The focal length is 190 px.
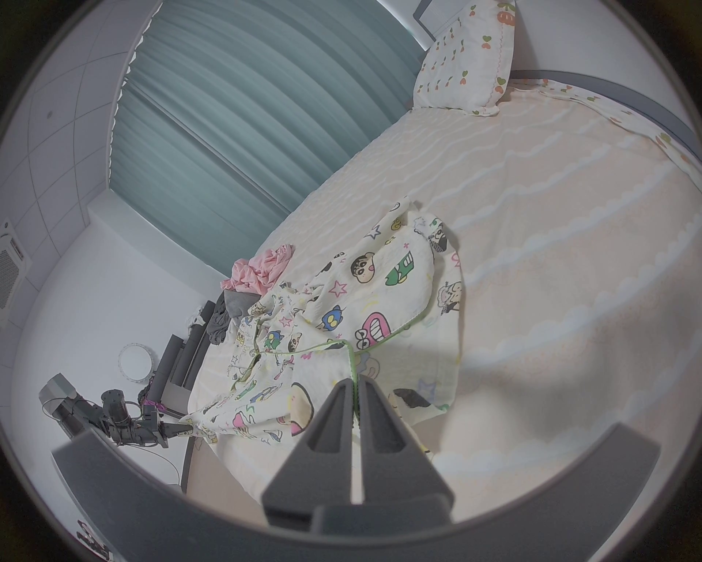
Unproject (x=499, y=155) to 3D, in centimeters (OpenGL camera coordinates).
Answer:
(23.0, 19.2, -20.8)

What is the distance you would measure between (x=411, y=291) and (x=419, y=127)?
2.103 feet

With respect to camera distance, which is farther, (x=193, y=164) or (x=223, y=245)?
(x=223, y=245)

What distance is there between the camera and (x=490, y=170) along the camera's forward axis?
0.683 feet

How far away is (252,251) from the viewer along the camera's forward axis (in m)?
2.109

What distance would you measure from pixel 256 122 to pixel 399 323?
1.747 metres

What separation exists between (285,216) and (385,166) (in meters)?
1.471

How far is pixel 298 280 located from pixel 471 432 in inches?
17.62

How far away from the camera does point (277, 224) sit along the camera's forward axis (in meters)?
1.827

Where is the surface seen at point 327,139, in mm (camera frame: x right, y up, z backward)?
(-173, 1066, -1221)

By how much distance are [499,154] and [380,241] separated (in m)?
0.241

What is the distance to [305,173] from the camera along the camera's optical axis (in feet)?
4.704

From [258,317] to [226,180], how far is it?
1712 millimetres

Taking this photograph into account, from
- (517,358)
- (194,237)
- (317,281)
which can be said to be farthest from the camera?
(194,237)

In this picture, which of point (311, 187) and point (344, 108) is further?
point (311, 187)

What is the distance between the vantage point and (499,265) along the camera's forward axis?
0.148m

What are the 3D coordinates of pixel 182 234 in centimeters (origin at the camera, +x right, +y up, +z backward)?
(-218.6, 60.1, -191.0)

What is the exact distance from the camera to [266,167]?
1385 millimetres

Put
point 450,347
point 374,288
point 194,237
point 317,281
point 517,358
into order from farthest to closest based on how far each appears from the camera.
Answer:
point 194,237 → point 317,281 → point 374,288 → point 450,347 → point 517,358

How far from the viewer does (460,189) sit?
0.236 metres

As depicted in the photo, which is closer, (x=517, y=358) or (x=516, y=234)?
(x=517, y=358)

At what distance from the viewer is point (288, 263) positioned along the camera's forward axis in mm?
638

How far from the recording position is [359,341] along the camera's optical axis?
0.189 meters
